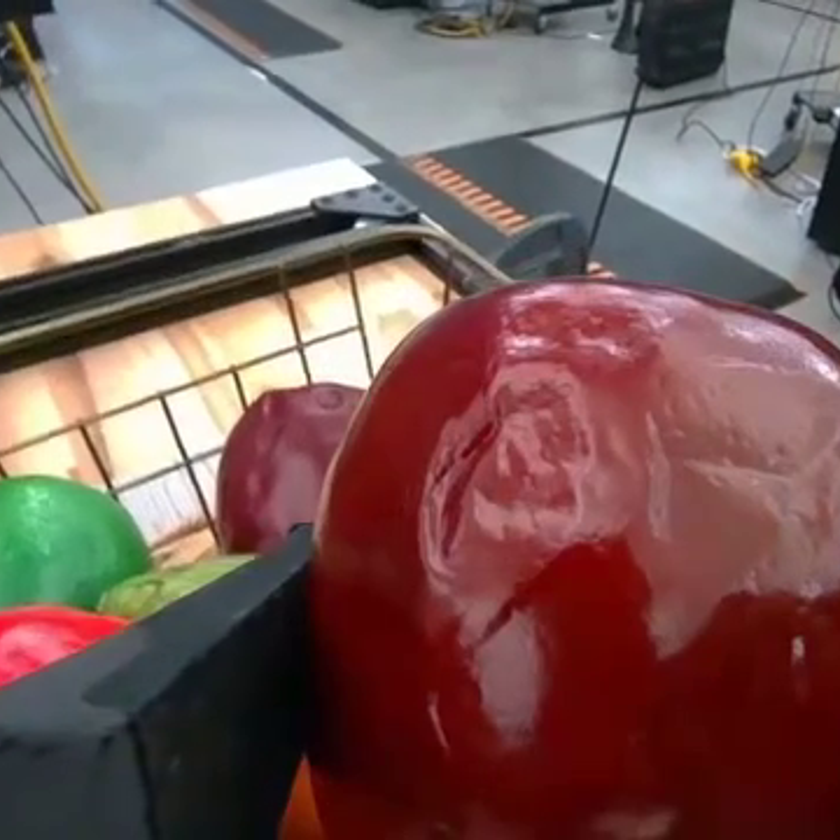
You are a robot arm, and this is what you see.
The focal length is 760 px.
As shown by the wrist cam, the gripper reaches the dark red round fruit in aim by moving up.
